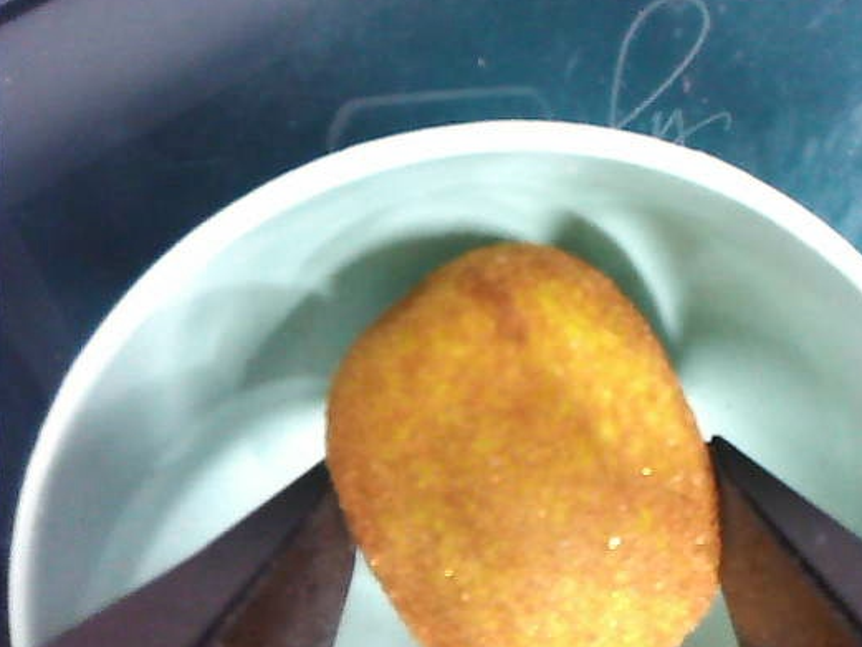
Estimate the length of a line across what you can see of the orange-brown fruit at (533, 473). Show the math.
Physical size ≈ 4.8 cm
Edge pixels: (366, 557), (684, 398)
Size in pixels = √((684 - 366)² + (557 - 398)²) = 356 px
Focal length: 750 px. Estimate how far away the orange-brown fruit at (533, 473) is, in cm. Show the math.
Distance = focal length · physical size / size in pixels = 750 · 4.8 / 356 = 10.1 cm
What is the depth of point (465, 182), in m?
0.098
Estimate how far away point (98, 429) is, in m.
0.092
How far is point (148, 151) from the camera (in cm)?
13.9
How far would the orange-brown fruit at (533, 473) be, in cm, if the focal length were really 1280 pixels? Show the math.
Distance = focal length · physical size / size in pixels = 1280 · 4.8 / 356 = 17.3 cm
